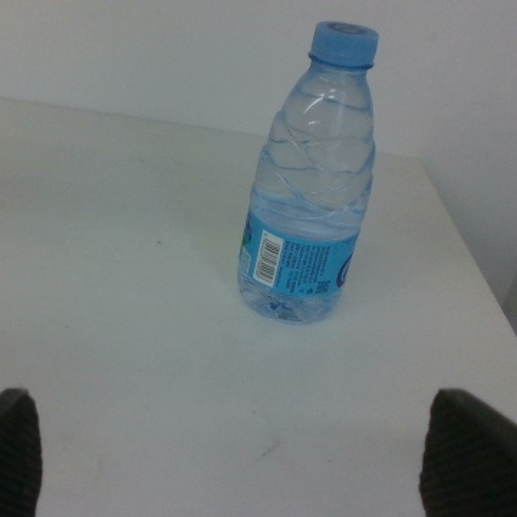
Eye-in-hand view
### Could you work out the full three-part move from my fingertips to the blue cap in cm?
5.9 cm to the right / 5.8 cm up / 22.1 cm forward

